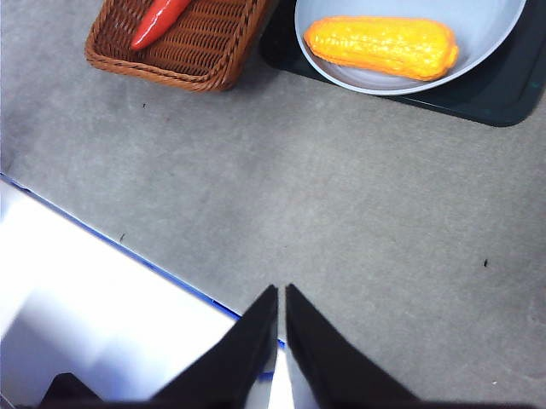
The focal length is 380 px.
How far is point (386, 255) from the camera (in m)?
0.32
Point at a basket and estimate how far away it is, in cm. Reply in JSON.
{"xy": [200, 51], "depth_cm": 42.0}
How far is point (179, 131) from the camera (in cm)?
42.4
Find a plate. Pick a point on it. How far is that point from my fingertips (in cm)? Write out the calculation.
Where the fingertips would meet: pixel (282, 295), depth ≈ 12.3 cm
Plate: pixel (495, 25), depth ≈ 32.3 cm
Ahead = object depth − fingertip depth = 32.3 − 12.3 = 20.0 cm
Right of the fingertips ≈ 18.0 cm
Down from the fingertips ≈ -17.9 cm
Straight-line distance = √(ahead² + right² + down²) = √(20.0² + 18.0² + (-17.9)²) = 32.3 cm
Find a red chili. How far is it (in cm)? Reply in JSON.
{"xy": [158, 21], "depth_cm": 43.2}
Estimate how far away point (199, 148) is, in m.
0.41
